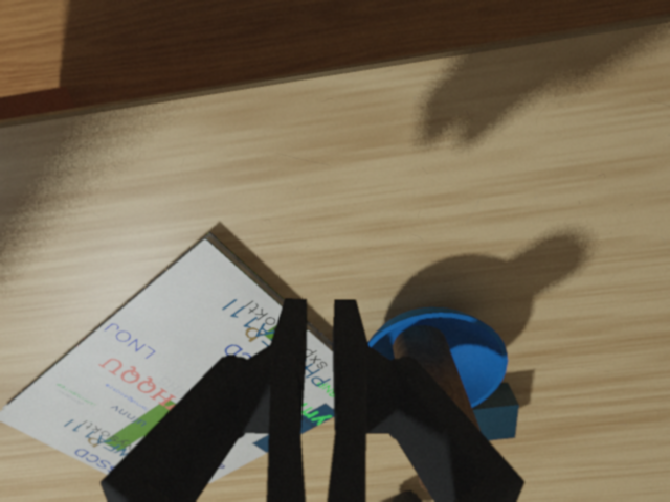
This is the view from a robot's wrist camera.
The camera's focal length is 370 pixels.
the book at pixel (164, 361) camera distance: 249mm
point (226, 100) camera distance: 177mm
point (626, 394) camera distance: 281mm
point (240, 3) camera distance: 855mm
